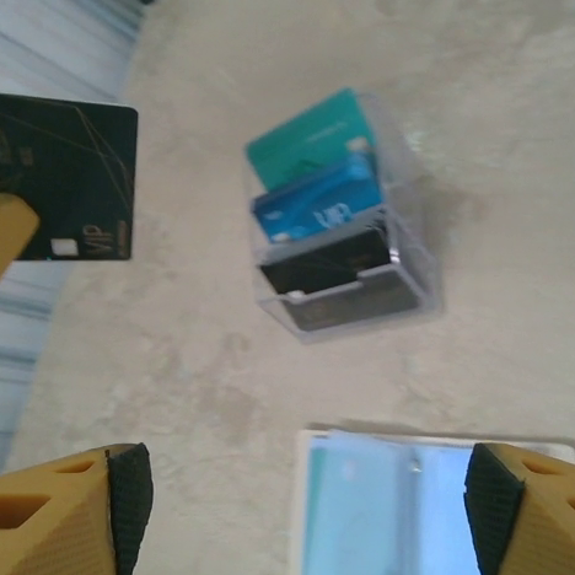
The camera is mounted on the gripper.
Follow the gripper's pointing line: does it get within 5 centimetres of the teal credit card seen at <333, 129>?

Yes.

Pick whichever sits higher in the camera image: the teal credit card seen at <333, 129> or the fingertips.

The teal credit card seen at <333, 129>.

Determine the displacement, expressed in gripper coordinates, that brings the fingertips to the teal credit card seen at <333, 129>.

Right: 1.3 centimetres, up: 3.1 centimetres and forward: 22.2 centimetres.

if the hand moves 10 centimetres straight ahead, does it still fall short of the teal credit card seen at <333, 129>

Yes.

